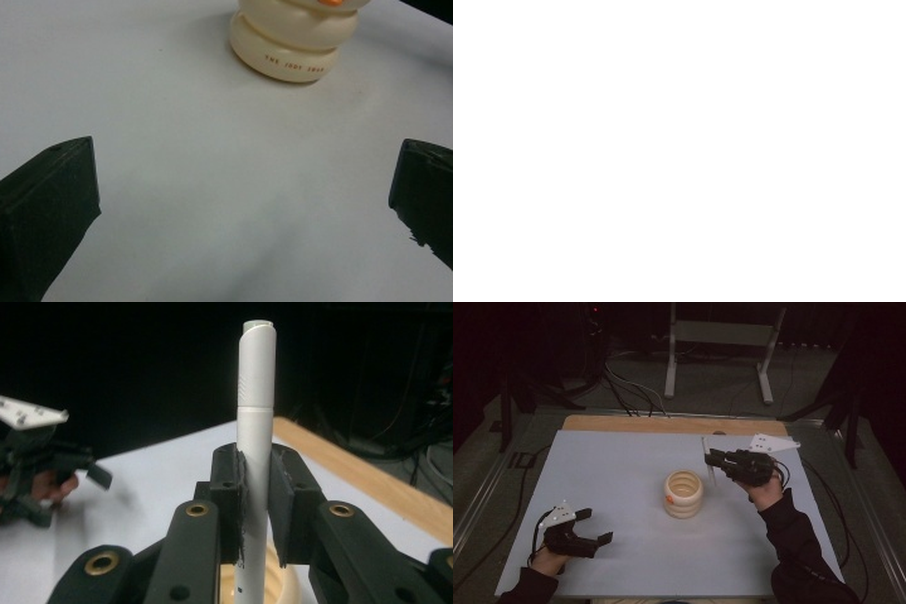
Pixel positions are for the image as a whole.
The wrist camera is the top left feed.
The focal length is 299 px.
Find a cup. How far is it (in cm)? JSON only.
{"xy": [298, 25], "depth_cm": 21.7}
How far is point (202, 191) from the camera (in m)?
0.17
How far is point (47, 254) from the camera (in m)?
0.07
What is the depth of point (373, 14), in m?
0.43
